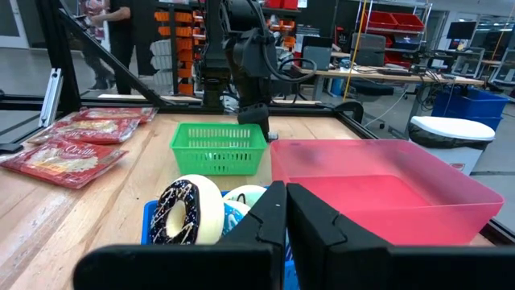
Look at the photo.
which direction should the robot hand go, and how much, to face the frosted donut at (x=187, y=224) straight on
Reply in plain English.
The move is 7.0 cm left and 8.0 cm down.
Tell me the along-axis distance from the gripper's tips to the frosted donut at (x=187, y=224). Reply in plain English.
The frosted donut at (x=187, y=224) is 8.2 cm ahead.
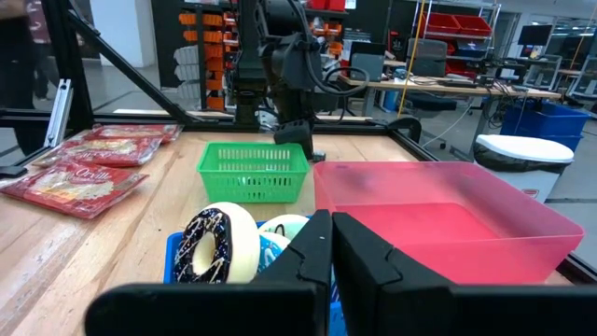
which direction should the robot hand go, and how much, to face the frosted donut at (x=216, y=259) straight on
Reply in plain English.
The move is 7.0 cm left and 8.0 cm down.
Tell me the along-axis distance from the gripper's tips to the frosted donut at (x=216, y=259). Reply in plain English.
The frosted donut at (x=216, y=259) is 8.2 cm ahead.
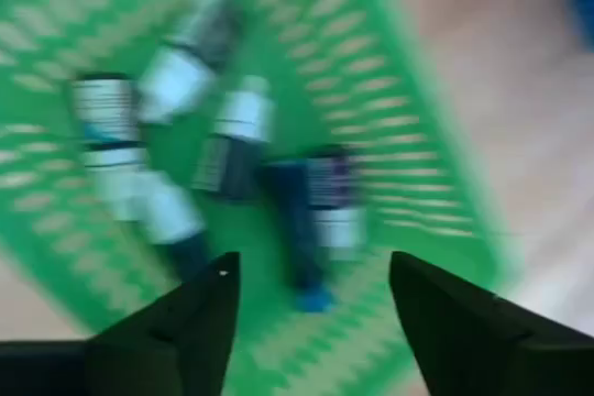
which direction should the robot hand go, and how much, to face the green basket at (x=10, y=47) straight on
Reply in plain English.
The move is 10.2 cm left and 6.4 cm up.
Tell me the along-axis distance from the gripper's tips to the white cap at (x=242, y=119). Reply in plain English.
The white cap at (x=242, y=119) is 4.6 cm ahead.
